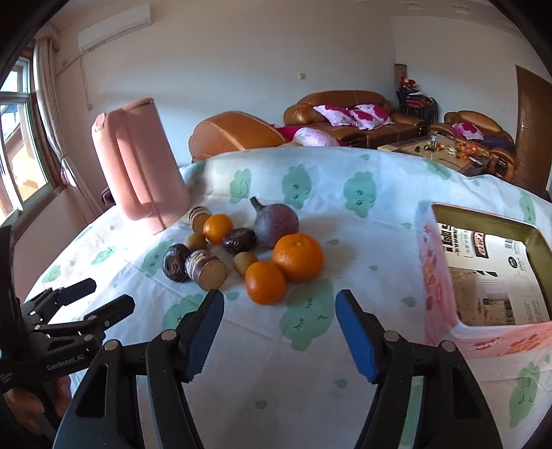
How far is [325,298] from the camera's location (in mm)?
173

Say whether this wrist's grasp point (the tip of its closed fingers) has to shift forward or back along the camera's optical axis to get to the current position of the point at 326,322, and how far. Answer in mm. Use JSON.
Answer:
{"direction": "forward", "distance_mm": 25}

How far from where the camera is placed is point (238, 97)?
1.949 metres

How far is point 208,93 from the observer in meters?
1.761

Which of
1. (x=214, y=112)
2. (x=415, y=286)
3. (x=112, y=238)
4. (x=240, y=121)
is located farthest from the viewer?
(x=214, y=112)

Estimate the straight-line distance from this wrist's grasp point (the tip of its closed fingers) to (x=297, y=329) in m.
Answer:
0.045

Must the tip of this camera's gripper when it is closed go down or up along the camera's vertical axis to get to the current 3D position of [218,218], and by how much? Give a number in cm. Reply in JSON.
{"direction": "up", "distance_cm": 5.9}

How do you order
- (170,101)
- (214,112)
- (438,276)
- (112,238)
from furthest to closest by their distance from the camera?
(214,112) → (170,101) → (112,238) → (438,276)

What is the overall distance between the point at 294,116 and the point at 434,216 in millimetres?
2440

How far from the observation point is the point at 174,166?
313 millimetres

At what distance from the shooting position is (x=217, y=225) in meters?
0.242

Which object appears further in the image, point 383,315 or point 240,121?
point 240,121

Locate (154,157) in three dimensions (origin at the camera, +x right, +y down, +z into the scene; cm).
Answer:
(-18.9, -12.2, 26.5)

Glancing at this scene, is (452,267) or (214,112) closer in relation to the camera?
(452,267)

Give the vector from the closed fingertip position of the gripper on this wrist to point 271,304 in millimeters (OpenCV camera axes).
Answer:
(-7, 21, 48)

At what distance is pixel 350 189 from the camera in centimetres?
26.1

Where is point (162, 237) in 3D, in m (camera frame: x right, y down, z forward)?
(-0.175, 0.000, 0.286)

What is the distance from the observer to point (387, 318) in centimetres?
14.5

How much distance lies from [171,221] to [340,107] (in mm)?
2700

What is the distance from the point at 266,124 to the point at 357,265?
1.167 m

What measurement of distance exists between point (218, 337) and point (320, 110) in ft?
8.175

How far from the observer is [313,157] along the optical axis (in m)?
0.284

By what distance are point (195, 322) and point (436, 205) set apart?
0.776 ft

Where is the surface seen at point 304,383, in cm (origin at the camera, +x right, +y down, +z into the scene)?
(1.8, 9.9, 11.9)

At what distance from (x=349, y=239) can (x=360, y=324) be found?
0.508 feet

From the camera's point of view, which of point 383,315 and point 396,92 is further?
point 396,92

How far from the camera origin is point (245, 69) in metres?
1.795
